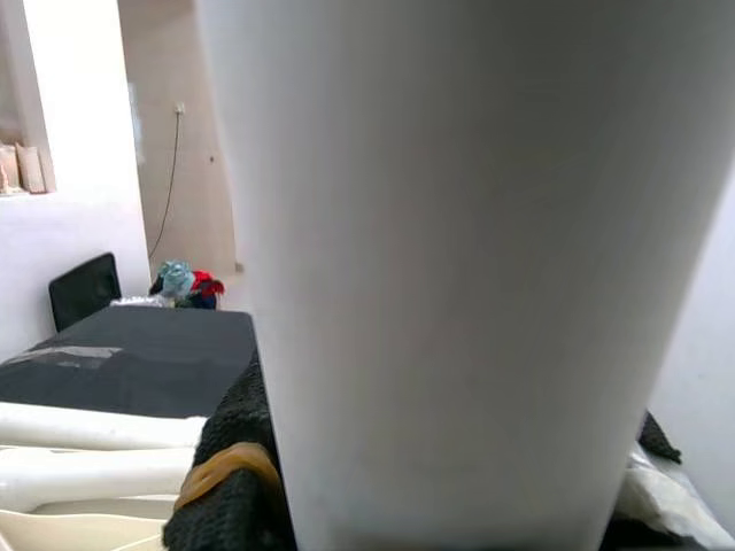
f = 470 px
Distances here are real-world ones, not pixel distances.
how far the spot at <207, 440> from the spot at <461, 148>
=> Around 5.5 cm.
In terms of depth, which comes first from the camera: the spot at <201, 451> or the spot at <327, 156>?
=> The spot at <327, 156>.
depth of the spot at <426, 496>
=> Around 6.1 cm.
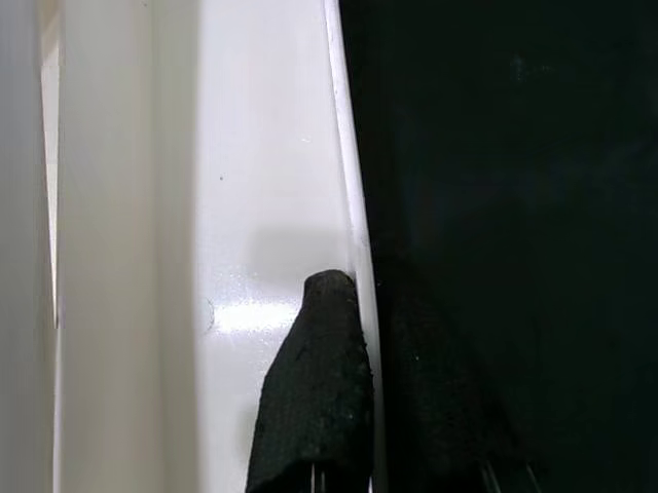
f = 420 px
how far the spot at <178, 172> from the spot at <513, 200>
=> Around 11.7 cm.
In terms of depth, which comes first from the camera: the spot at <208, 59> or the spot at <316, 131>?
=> The spot at <316, 131>.
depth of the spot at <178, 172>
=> Around 15.1 cm.
